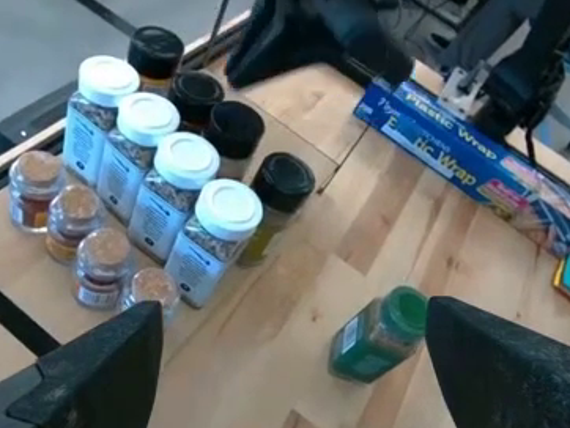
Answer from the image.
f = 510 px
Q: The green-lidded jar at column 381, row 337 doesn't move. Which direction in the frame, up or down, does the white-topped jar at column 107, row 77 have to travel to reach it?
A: down
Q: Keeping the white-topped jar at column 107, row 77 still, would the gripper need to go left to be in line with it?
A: yes
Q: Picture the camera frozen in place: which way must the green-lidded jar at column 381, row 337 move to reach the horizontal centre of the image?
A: left
